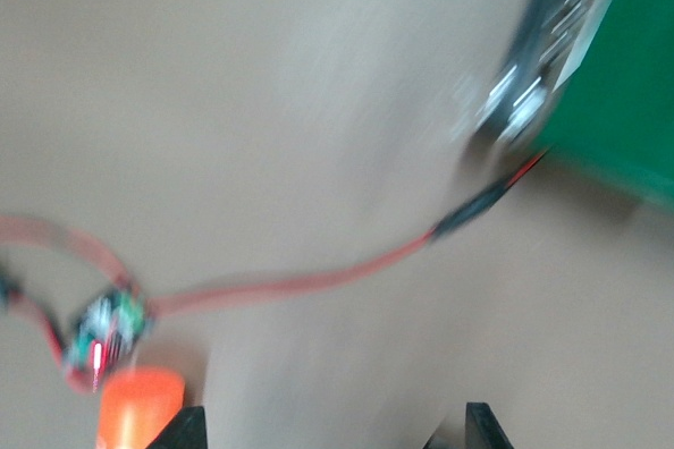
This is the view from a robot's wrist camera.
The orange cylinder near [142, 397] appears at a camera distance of 26 centimetres.
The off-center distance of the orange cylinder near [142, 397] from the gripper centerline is 13 centimetres left.
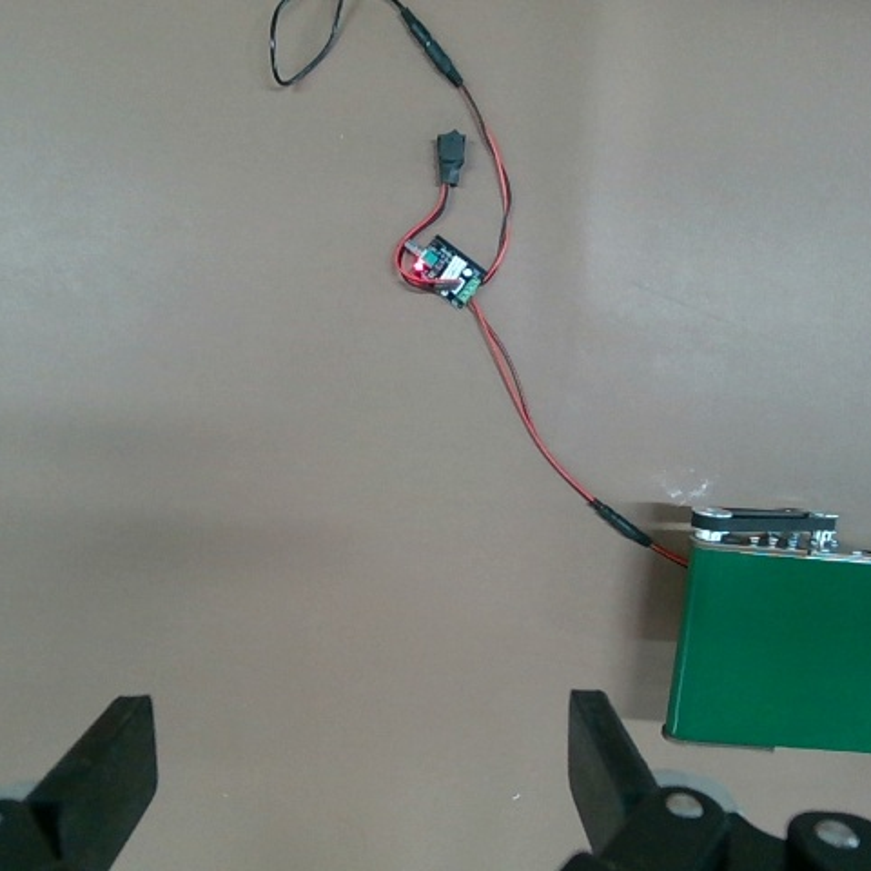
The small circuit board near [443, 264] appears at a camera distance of 54 centimetres.
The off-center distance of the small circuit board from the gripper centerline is 3 centimetres right.
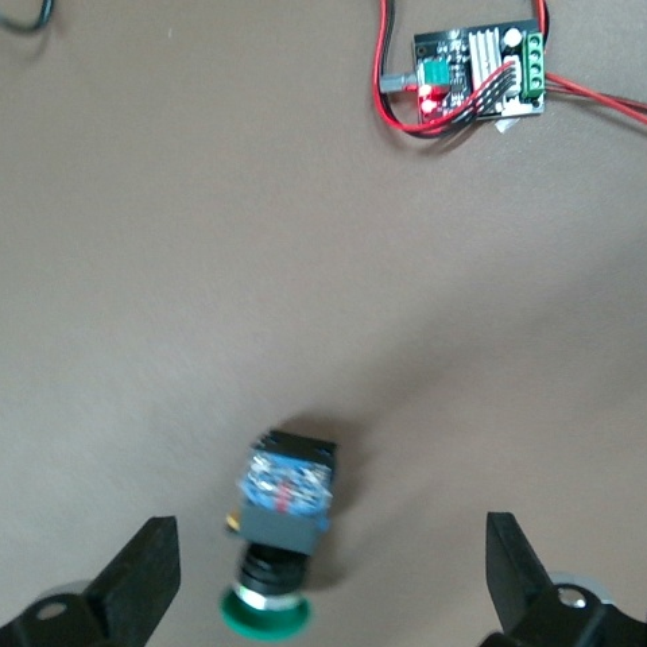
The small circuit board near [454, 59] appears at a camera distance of 20 centimetres.
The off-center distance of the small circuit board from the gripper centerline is 4 centimetres right.
